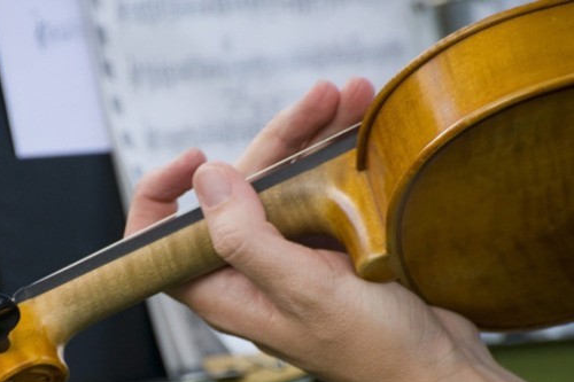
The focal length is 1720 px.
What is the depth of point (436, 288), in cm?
62.6
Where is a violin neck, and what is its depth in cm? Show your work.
Position in the image: (191, 244)
Endpoints: (22, 303), (366, 189)
Span in the image = √((366 − 22)² + (303 − 189)²) = 362 px
Real span ≈ 13.4 cm
Depth = focal length × real span ÷ span in the image = 1720 × 13.4 ÷ 362 = 63.7 cm
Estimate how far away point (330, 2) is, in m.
0.815
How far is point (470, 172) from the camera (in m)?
0.584
